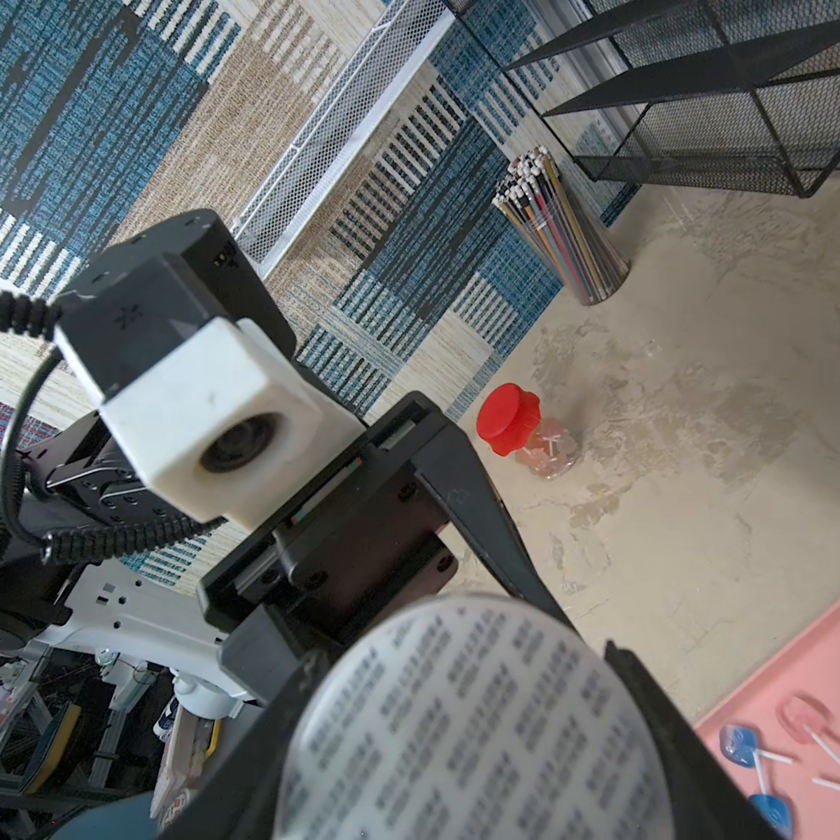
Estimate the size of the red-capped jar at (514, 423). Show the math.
Real span ≈ 11.6 cm
Edge pixels: (488, 396), (563, 472)
Span in pixels = √((563 − 488)² + (472 − 396)²) = 107 px
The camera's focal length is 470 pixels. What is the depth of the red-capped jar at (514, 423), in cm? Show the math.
Distance from the camera = focal length × real span / span in pixels = 470 × 11.6 / 107 = 51.0 cm
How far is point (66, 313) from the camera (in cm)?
10.3
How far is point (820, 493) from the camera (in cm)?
34.0
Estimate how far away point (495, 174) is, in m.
0.708
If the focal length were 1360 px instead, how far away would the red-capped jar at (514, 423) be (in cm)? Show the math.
Distance from the camera = focal length × real span / span in pixels = 1360 × 11.6 / 107 = 147.4 cm
